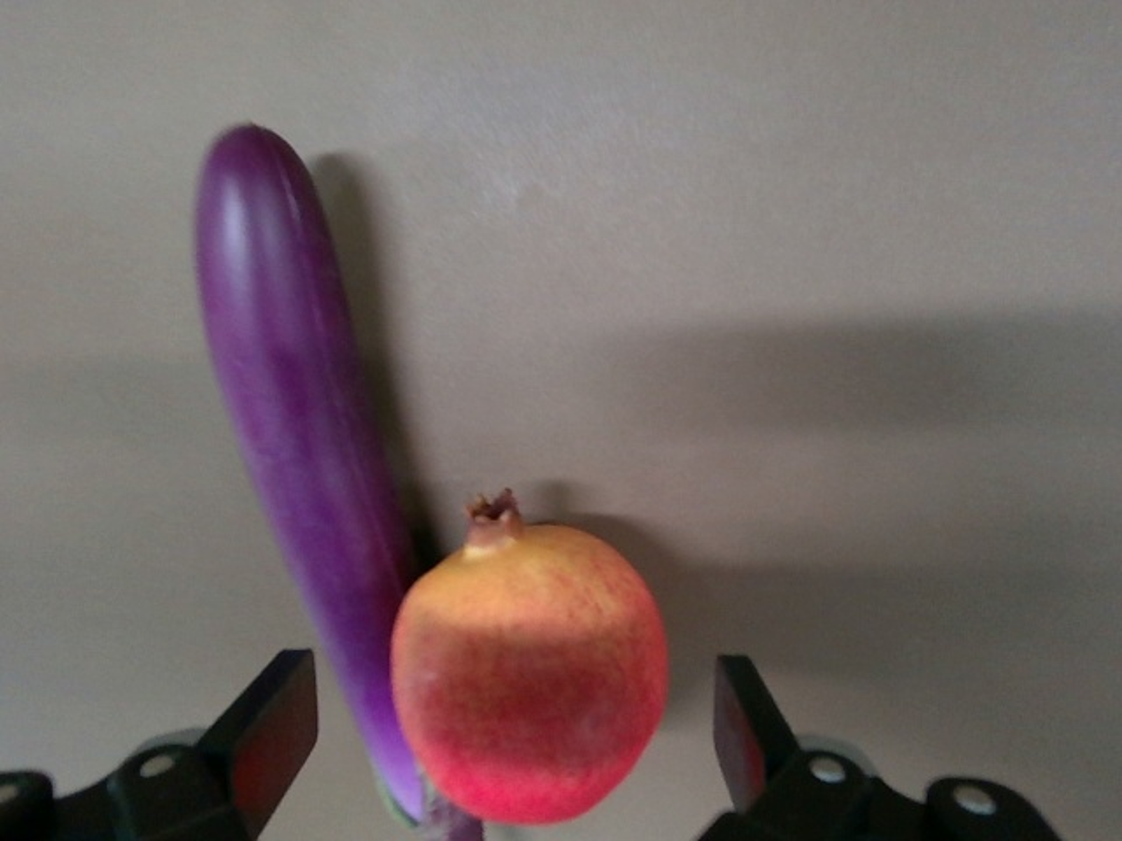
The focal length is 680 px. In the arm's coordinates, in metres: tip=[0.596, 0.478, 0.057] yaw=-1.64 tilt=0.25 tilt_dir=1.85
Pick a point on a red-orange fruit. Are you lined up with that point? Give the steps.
Red-orange fruit: at (526, 675)
Spot straight below the gripper: (520, 670)
Error right in the picture ≈ 0.003 m
Error up in the picture ≈ 0.002 m
Picture right, in the arm's axes = (cos(yaw), sin(yaw)) = (cos(-1.64), sin(-1.64)) = (-0.069, -0.998)
Picture up, in the arm's axes = (-sin(yaw), cos(yaw)) = (0.998, -0.069)
Move = error right · picture right + error up · picture up = 0.003 · (-0.069, -0.998) + 0.002 · (0.998, -0.069) = (0.002, -0.003) m
New position = tip + move = (0.596, 0.478) + (0.002, -0.003) = (0.598, 0.475) m
Distance to move = √(0.002² + (-0.003)²) = 0.004 m
Lined up (within 0.02 m)? 0.004 < 0.02, so yes
